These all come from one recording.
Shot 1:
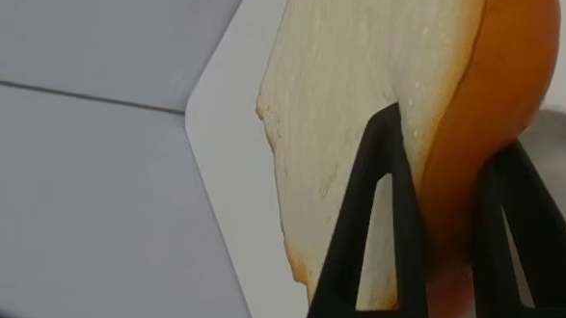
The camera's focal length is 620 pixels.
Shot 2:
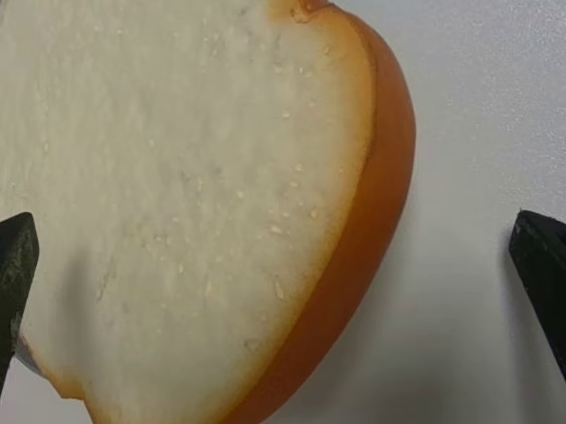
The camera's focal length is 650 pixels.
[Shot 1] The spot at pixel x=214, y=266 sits 49.9 centimetres from the camera.
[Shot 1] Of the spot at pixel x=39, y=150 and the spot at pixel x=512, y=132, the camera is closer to the spot at pixel x=512, y=132.
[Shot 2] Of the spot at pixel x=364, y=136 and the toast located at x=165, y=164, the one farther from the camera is the toast located at x=165, y=164.
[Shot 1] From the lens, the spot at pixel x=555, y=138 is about 25.4 centimetres away.
